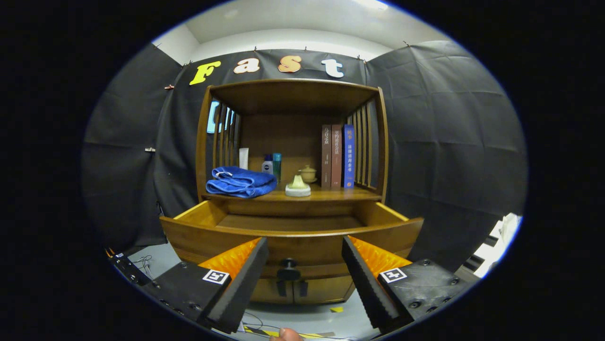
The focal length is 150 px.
[INFO] the white tube depth estimate: 626 mm
[INFO] the folded blue towel depth (from camera): 411 mm
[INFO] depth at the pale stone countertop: no pale stone countertop in this image
